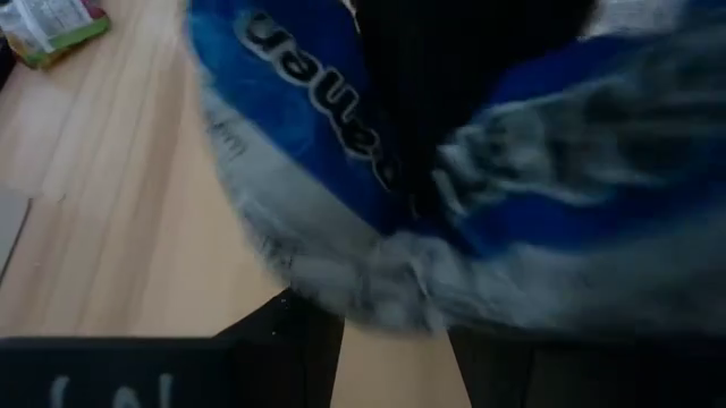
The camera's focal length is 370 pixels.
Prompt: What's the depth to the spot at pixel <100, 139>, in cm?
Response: 35 cm, roughly.

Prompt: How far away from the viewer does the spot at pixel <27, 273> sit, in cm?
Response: 29 cm from the camera.

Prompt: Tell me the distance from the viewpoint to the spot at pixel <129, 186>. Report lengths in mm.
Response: 305 mm or so.

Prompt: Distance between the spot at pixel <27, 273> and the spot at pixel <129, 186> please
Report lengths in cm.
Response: Roughly 10 cm in a straight line.

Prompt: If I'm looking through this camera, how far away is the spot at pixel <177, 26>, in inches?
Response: 16 in from the camera.

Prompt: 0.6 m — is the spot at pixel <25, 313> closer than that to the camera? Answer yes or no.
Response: yes

